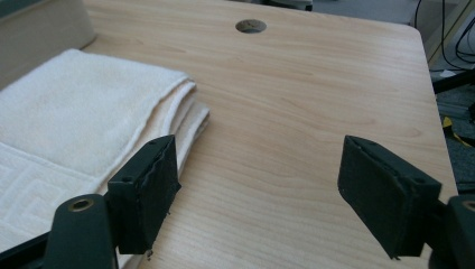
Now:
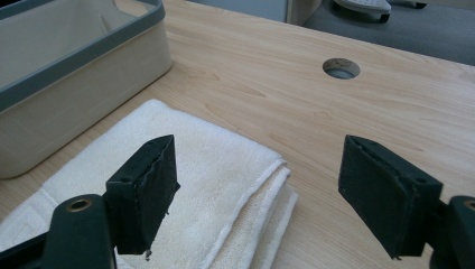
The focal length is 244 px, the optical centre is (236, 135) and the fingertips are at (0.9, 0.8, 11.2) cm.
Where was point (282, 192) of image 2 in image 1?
[193, 104]
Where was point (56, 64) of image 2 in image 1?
out of view
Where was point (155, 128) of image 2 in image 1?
[74, 66]
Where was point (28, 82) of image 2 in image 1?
out of view
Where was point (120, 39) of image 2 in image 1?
[29, 1]
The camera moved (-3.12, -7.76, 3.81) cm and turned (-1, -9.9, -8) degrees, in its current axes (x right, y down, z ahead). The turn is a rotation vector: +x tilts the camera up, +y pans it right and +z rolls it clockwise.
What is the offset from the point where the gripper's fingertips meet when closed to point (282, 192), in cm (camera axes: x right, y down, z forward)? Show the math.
Same point in image 1: (193, 104)
Lens distortion: small
Without the rotation = (193, 104) rotated by (1, 9.9, 8) degrees = (240, 97)
Parallax in y = 97 - 192 = -95 px
Pixels from centre = 97 - 135 = -38 px
Depth = (focal length × move down - pixels from centre × move ahead) / parallax = (244 × (-7.76) - (-38) × 3.81) / (-95) = (-1893.44 - (-144.78)) / (-95) = -1748.66 / (-95) = 18.4 cm
Right of the camera = (x - centre x) × depth / focal length = (282 - 236) × 18.4 / 244 = 3.5 cm
Down from the camera = (y - centre y) × depth / focal length = (192 - 135) × 18.4 / 244 = 4.3 cm
Offset = (right, down, depth) - fingertips = (3.5, 4.3, 18.4) - (0.9, 0.8, 11.2) = (2.6, 3.5, 7.2) cm
If I closed now, would that point be between the fingertips? no
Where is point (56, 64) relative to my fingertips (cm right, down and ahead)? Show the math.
Same point in image 1: out of view, so can't triangulate
Depth ≈ 22.0 cm
Right of the camera ≈ -16.4 cm
Down from the camera ≈ -6.5 cm
Offset = (right, down, depth) - fingertips = (-16.4, -6.5, 22.0) - (0.9, 0.8, 11.2) = (-17.3, -7.3, 10.8) cm
If I closed now, would that point be between the fingertips? no
